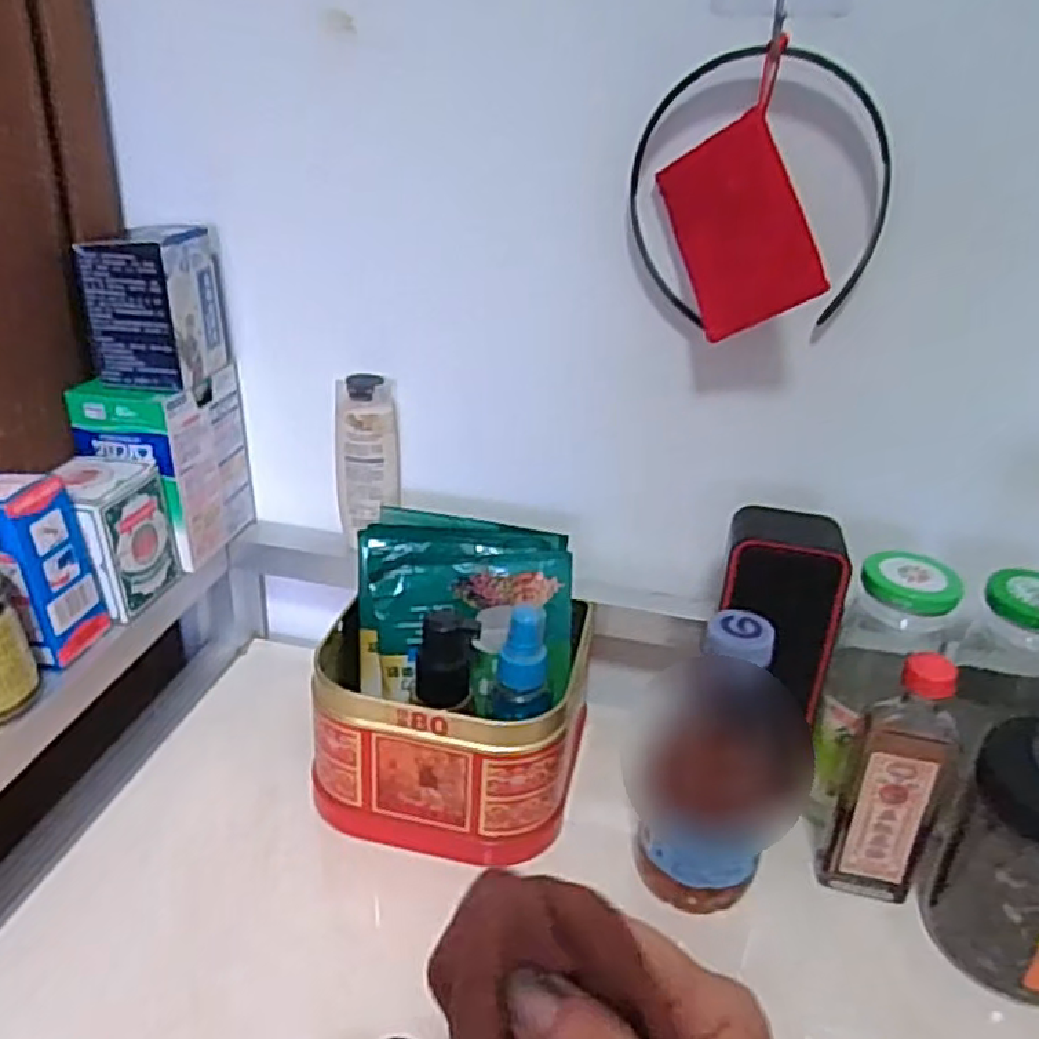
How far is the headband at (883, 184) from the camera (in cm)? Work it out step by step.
Endpoints: (813, 51), (815, 332)
True size ≈ 14.4 cm
Size in pixels = sqrt((815 - 813)^2 + (332 - 51)^2) = 281 px
Focal length ≈ 890 px
Distance from the camera = focal length * true size / size in pixels = 890 * 14.4 / 281 = 45.6 cm
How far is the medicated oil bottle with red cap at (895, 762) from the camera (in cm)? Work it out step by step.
Endpoints: (939, 653), (861, 895)
True size ≈ 13.0 cm
Size in pixels = sqrt((939 - 861)^2 + (895 - 653)^2) = 254 px
Distance from the camera = focal length * true size / size in pixels = 890 * 13.0 / 254 = 45.6 cm
